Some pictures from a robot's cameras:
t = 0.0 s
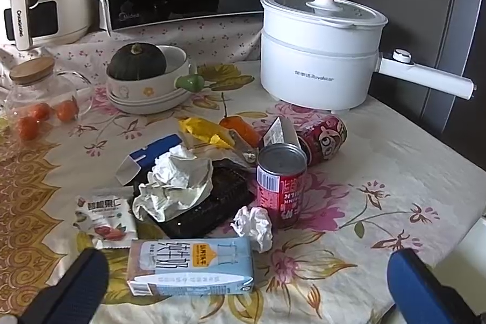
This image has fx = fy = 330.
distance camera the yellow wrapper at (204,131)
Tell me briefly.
About 390 millimeters.
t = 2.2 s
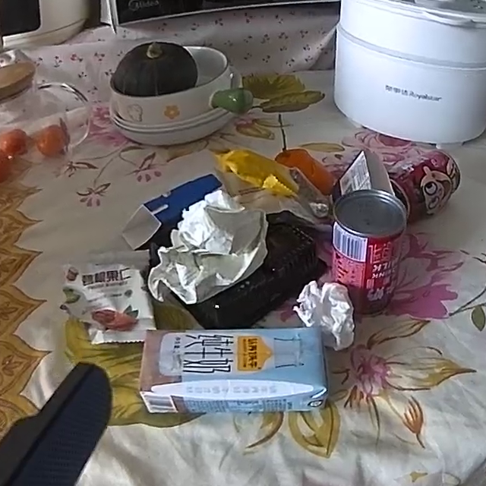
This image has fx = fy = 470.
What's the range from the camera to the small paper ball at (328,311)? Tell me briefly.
Depth: 315 millimeters.
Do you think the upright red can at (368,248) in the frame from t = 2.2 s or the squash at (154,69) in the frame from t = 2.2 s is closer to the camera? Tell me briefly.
The upright red can is nearer.
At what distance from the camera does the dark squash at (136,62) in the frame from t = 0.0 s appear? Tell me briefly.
512 millimeters or so.
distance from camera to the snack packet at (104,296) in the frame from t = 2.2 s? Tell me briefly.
Roughly 344 millimeters from the viewpoint.
